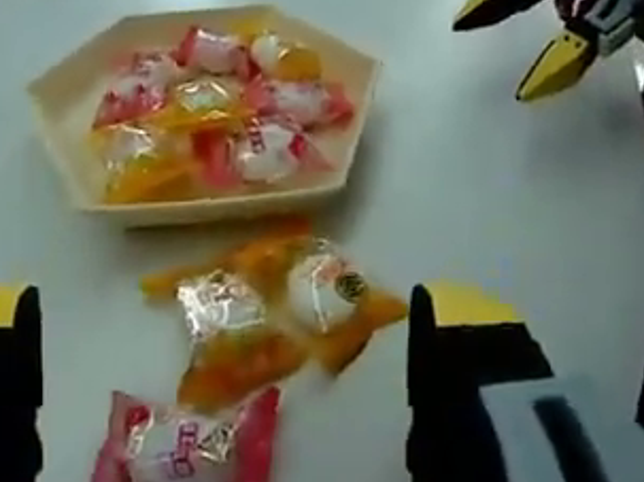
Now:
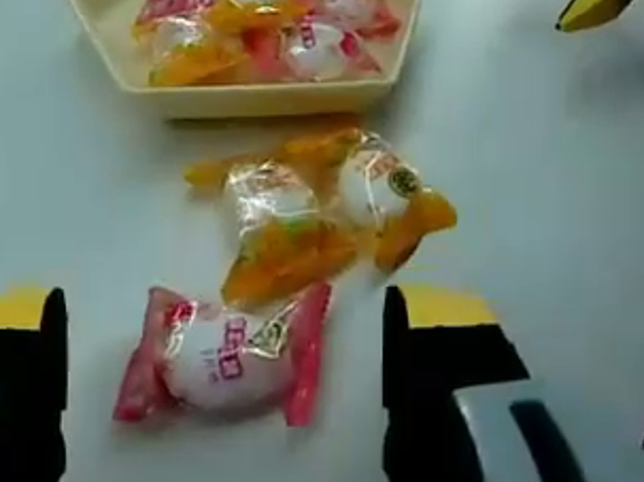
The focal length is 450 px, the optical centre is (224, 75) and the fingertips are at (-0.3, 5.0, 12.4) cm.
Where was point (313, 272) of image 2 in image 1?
[262, 376]
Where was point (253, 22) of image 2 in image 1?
[204, 127]
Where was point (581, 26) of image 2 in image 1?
[541, 94]
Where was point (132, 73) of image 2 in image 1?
[89, 179]
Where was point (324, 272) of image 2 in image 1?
[272, 376]
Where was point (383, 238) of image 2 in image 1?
[330, 341]
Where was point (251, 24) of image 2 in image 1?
[202, 129]
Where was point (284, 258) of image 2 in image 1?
[233, 367]
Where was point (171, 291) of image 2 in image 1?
[130, 396]
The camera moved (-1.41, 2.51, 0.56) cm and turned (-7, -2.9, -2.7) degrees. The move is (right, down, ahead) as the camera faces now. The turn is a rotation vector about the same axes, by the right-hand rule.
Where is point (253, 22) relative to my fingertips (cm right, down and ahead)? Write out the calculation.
Same point in image 1: (204, 127)
Lens distortion: small
Without the rotation = (204, 127) rotated by (7, 2.9, 2.7) degrees = (226, 71)
Shift in y = 71 - 22 = 49 px
Pixels from centre = 71 - 75 = -4 px
Depth = (focal length · move down - pixels from centre · move ahead) / shift = (450 · 2.51 - (-4) · 0.56) / 49 = (1129.5 - (-2.24)) / 49 = 1131.74 / 49 = 23.1 cm
Right of the camera = (x - centre x) · depth / focal length = (253 - 224) · 23.1 / 450 = 1.5 cm
Down from the camera = (y - centre y) · depth / focal length = (22 - 75) · 23.1 / 450 = -2.7 cm
Offset = (right, down, depth) - fingertips = (1.5, -2.7, 23.1) - (-0.3, 5.0, 12.4) = (1.8, -7.7, 10.7) cm
If I closed now, would that point be between the fingertips? no
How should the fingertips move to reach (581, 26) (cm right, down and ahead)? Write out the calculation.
Same point in image 1: (541, 94)
Lens distortion: too large to triangulate
Estimated depth ≈ 20.3 cm
Right of the camera ≈ 21.1 cm
Down from the camera ≈ -2.9 cm
Offset = (right, down, depth) - fingertips = (21.1, -2.9, 20.3) - (-0.3, 5.0, 12.4) = (21.4, -7.9, 7.9) cm
If I closed now, would that point be between the fingertips? no
